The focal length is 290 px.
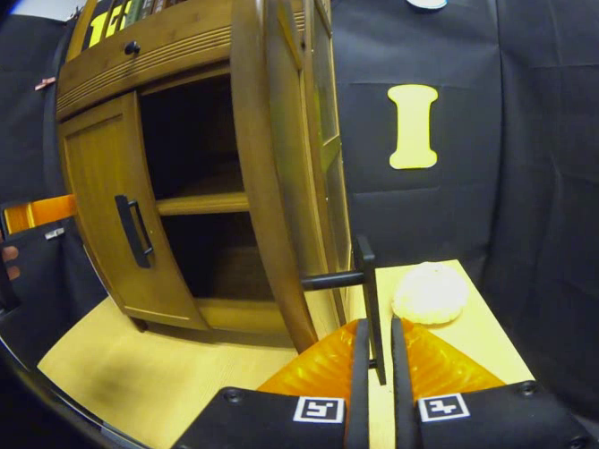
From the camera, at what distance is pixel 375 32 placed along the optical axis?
0.925 feet

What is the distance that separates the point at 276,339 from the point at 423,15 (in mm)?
473

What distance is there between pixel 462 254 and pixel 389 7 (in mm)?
425

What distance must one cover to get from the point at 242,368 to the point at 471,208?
360 millimetres

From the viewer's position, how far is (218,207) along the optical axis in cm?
16.6

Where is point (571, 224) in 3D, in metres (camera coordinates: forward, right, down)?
(0.213, 0.298, 0.012)

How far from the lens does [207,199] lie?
0.173 m

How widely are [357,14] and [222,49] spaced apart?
0.278 metres

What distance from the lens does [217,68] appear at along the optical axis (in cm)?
12.9

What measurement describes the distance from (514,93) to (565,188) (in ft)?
0.555

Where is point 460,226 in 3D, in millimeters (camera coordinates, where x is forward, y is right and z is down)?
(360, 226, 8)

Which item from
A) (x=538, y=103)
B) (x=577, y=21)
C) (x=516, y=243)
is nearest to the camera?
(x=577, y=21)

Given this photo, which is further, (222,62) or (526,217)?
(526,217)

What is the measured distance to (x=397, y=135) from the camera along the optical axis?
328 mm

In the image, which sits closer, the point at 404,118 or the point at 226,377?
the point at 226,377

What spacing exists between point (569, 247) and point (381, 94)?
1.046 feet

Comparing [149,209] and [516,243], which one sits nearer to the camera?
[149,209]

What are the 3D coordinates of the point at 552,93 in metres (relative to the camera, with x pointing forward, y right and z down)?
(0.202, 0.288, -0.172)

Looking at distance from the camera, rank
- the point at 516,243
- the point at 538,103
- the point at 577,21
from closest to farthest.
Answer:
the point at 577,21, the point at 538,103, the point at 516,243

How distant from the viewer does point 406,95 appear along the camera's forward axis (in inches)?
12.09

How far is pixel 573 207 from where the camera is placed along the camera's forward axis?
20.8 cm

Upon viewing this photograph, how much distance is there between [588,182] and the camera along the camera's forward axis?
0.181m

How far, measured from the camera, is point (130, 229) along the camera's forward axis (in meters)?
0.181
